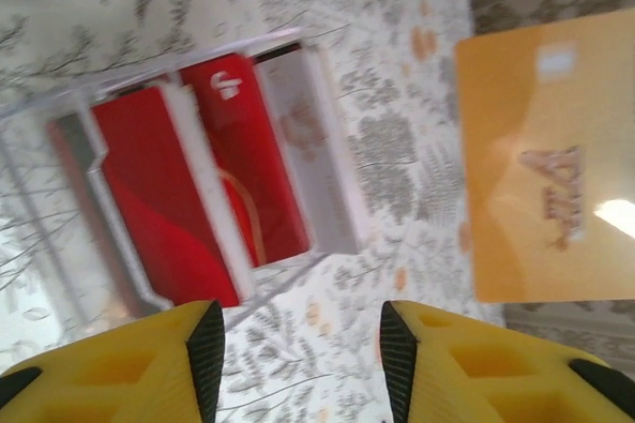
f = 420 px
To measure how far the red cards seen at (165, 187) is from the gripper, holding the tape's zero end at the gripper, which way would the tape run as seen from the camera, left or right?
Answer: Left
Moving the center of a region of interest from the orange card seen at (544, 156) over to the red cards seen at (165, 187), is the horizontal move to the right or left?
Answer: Left
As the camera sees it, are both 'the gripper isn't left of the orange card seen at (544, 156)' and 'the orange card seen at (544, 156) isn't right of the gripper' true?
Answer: No
